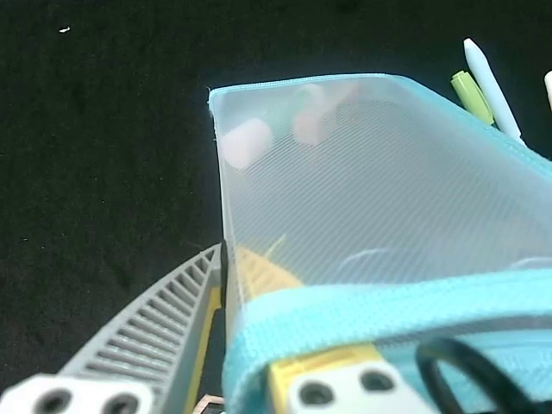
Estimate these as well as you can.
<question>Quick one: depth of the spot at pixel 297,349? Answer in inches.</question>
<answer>3.2</answer>
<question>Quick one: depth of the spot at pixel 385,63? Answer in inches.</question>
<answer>11.0</answer>
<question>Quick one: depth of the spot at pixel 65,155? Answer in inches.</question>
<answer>11.0</answer>
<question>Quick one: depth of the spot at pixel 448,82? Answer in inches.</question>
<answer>11.0</answer>
